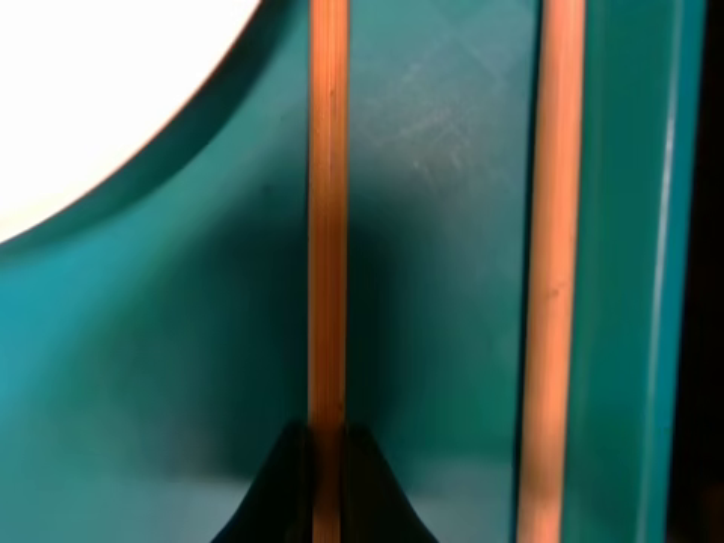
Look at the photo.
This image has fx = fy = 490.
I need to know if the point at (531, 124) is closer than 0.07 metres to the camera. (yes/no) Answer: no
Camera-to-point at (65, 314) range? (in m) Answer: 0.097 metres
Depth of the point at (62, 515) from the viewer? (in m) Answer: 0.100 metres
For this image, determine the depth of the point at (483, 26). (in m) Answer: 0.095 metres
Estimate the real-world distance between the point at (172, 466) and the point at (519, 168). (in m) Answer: 0.093 metres
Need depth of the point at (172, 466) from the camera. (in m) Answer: 0.099 metres
